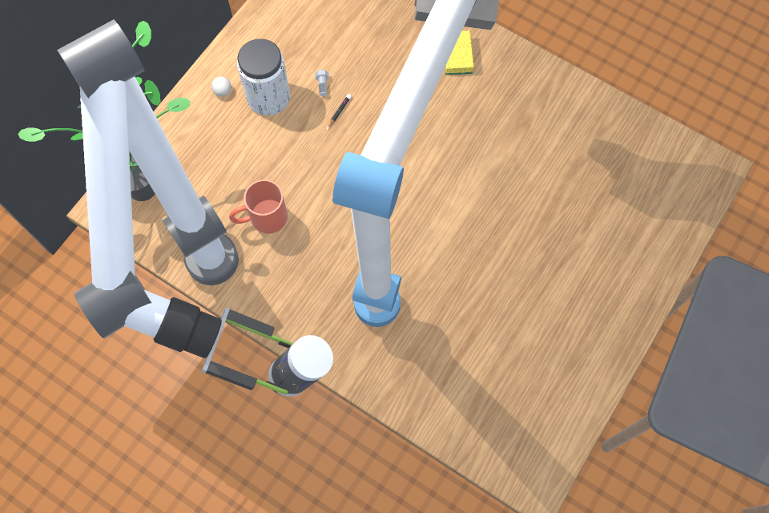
What is the direct line distance between the ball at [221, 86] and the bottle at [301, 365]?
77 centimeters
Camera distance of the pencil at [340, 110]?
181 centimeters
Can you tell how far the bottle at [301, 365] is from the camera?
124 centimeters
From the camera, how far is point [484, 139]?
180 centimeters
how far away is the ball at [221, 86] from the camera in this shot
180 centimeters
Estimate depth: the sponge at [461, 56].
183 centimeters
Which has the larger depth value, point [278, 491] or point [533, 249]?
Point [278, 491]
Say the depth of point [198, 264].
165 centimeters
